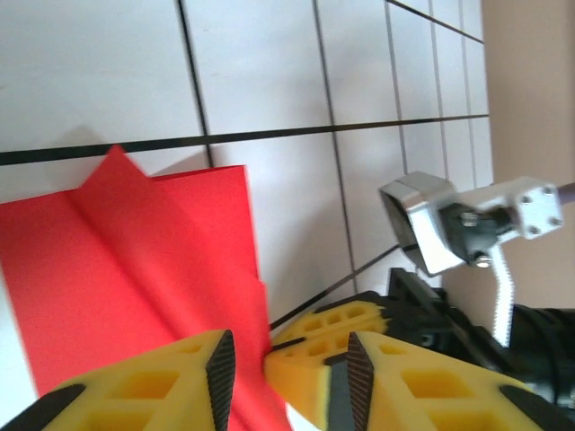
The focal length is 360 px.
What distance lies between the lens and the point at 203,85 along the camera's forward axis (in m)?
0.159

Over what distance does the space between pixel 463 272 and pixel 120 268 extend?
0.154m

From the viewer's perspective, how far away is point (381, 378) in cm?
6.5

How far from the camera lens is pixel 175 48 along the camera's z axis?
14.9 centimetres

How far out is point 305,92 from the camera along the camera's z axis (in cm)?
21.1

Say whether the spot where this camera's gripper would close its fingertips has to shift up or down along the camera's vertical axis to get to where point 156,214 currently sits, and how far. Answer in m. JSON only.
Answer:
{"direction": "up", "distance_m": 0.035}

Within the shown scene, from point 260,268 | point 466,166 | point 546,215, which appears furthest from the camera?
point 466,166

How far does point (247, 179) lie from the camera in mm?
178

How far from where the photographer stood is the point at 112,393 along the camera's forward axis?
0.204ft

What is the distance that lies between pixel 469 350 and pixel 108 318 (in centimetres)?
14.9

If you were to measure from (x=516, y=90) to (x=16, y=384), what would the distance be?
2.136ft

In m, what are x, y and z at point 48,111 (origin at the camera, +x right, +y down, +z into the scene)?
(-0.078, -0.035, 0.116)

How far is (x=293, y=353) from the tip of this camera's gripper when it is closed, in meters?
0.086

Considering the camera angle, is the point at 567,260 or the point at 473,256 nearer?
the point at 473,256

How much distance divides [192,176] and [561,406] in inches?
7.70

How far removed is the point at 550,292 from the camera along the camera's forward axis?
22.17 inches

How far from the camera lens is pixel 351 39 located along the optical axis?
0.248 m

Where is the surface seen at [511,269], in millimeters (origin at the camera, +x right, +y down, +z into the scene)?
(377, 87, 587)

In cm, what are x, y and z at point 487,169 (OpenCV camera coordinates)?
(28.6, -6.9, 50.0)

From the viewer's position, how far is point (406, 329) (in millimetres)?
163

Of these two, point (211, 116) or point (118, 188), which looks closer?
point (118, 188)

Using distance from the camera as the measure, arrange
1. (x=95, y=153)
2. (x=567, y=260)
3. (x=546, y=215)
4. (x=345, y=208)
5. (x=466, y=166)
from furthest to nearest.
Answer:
1. (x=567, y=260)
2. (x=466, y=166)
3. (x=345, y=208)
4. (x=546, y=215)
5. (x=95, y=153)

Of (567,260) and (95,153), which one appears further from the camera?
(567,260)

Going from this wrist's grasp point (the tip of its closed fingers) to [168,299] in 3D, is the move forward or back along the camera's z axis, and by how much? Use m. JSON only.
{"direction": "forward", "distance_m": 0.047}

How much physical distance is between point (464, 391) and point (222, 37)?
0.168m

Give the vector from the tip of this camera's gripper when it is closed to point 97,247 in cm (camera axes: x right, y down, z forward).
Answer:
(-6.9, -2.4, 3.2)

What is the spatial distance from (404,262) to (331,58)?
0.578ft
